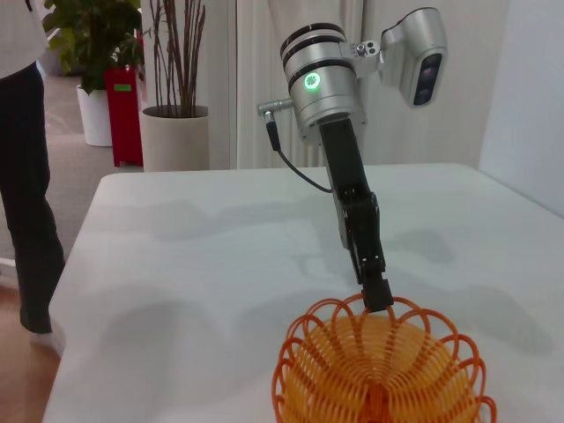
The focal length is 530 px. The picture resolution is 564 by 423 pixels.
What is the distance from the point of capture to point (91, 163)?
9.721 feet

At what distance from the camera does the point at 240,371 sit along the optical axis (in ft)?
1.252

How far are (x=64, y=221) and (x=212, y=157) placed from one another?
66.5cm

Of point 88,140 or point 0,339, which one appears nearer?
point 0,339

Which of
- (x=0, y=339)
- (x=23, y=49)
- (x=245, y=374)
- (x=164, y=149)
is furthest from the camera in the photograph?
(x=164, y=149)

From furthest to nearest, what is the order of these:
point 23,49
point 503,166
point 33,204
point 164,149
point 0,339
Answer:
point 164,149, point 0,339, point 33,204, point 23,49, point 503,166

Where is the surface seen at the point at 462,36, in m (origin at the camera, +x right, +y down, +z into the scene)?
(0.327, -0.330, 1.009)

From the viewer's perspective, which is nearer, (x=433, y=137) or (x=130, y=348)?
(x=130, y=348)

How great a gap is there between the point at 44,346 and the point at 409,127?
1171 millimetres

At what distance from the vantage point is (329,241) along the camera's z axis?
0.599 metres

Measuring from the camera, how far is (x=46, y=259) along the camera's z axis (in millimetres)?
1397

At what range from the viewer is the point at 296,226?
0.636m

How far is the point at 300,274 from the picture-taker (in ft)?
1.715

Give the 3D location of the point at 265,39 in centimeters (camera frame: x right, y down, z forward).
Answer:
(-6.4, -50.2, 154.9)

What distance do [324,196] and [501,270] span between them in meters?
0.268

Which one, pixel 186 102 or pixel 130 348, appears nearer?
pixel 130 348

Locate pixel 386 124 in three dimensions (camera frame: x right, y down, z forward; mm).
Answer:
(269, -241, 1459)

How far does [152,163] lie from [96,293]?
1.898 meters

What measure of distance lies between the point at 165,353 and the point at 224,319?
0.062 meters

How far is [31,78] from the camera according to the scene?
1191 mm

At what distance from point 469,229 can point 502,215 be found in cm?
7.7

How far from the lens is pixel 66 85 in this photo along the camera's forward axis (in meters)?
4.401

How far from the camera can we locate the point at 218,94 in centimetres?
211.5
